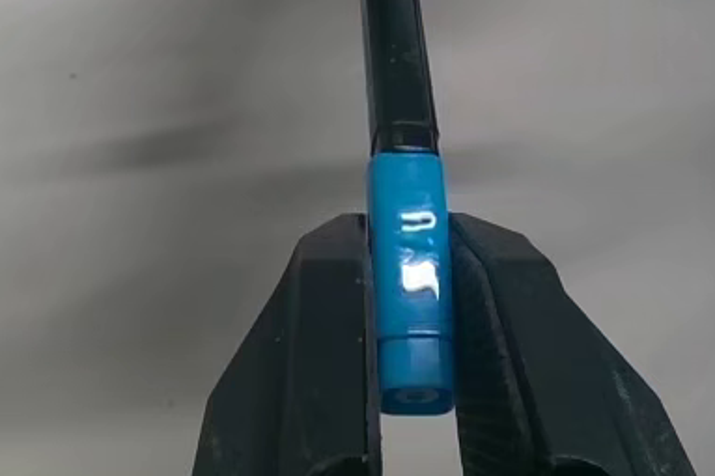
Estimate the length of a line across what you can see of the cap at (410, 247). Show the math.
Real size ≈ 3.4 cm
Edge pixels: (404, 152), (421, 415)
Apparent size = √((421 − 404)² + (415 − 152)²) = 264 px
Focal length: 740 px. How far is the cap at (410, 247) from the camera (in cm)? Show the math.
Depth = focal length × real size / apparent size = 740 × 3.4 / 264 = 9.5 cm
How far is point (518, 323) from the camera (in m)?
0.071
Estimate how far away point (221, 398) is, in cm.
6.9
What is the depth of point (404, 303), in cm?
8.8
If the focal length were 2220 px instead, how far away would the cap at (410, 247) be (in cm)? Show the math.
Depth = focal length × real size / apparent size = 2220 × 3.4 / 264 = 28.6 cm
